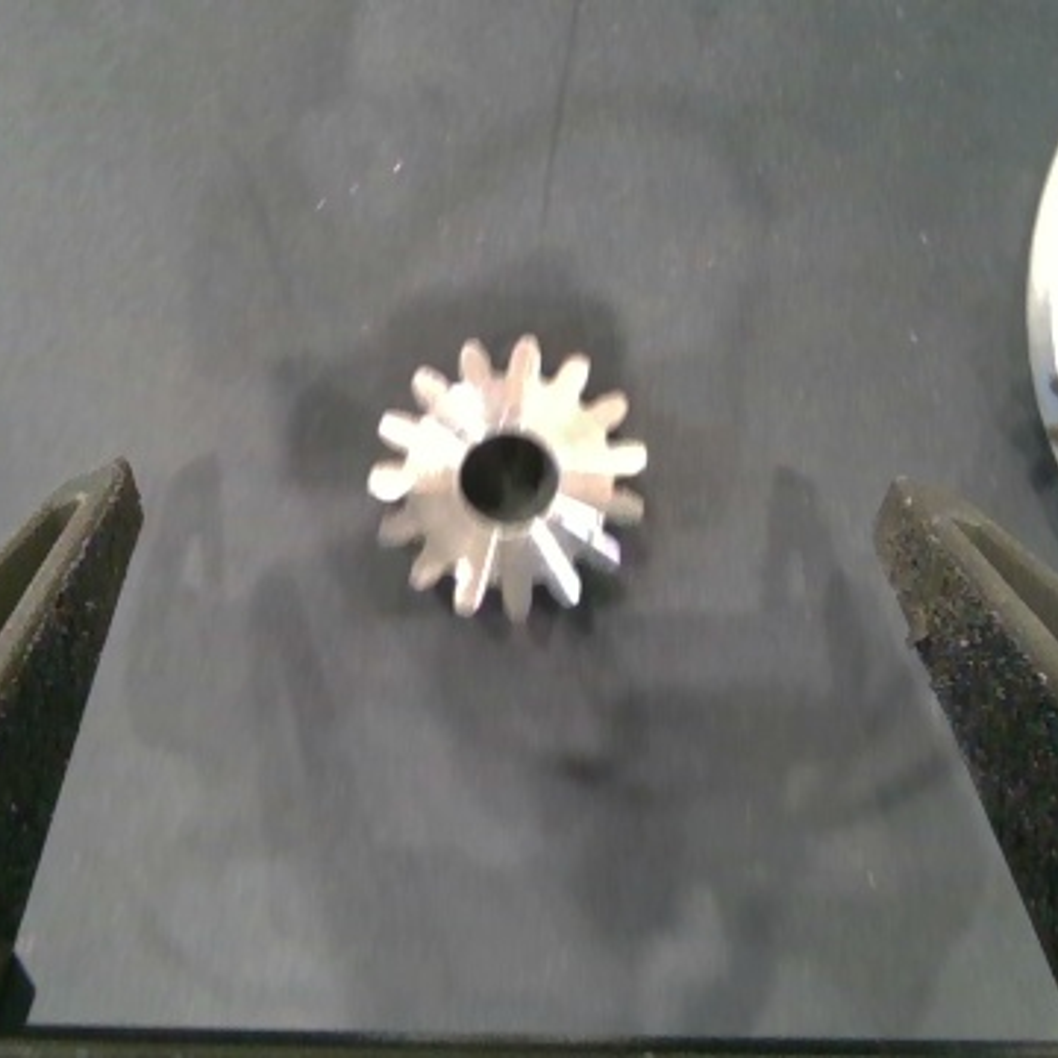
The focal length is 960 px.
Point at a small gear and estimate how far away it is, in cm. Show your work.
Position in the image: (512, 474)
Edge pixels: (499, 588), (514, 344)
Span in pixels = sqrt((514 - 499)^2 + (588 - 344)^2) = 244 px
Physical span: about 3.8 cm
Depth = focal length * physical span / span in pixels = 960 * 3.8 / 244 = 15.0 cm
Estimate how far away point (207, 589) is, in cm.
17.3
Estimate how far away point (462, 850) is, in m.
0.182
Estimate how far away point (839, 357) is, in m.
0.167
